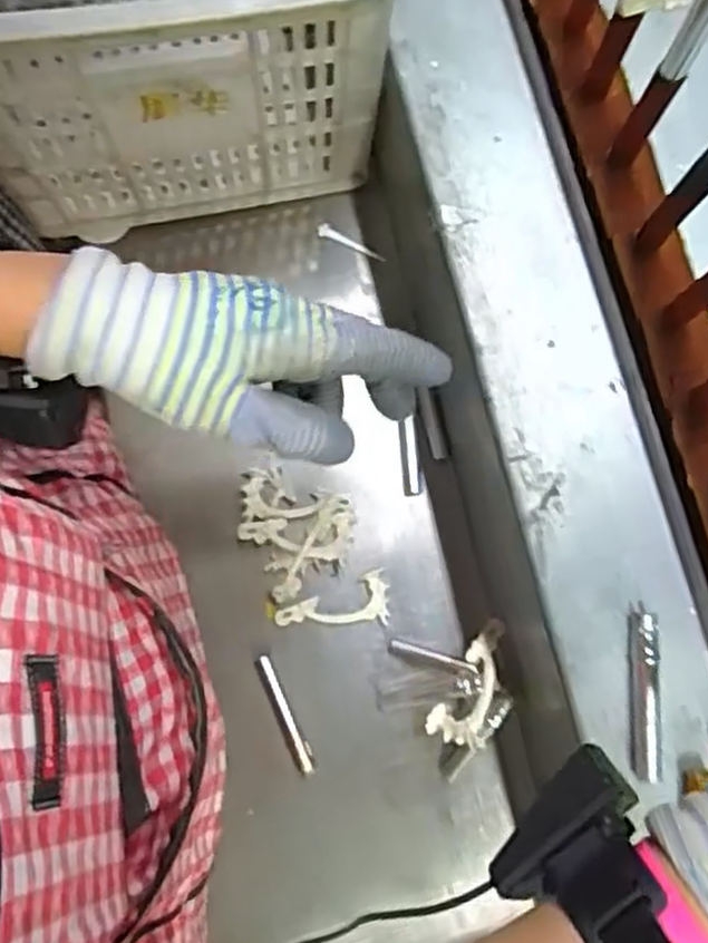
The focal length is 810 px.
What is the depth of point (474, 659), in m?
0.57
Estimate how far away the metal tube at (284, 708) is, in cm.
61.9
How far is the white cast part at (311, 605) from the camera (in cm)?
63.6
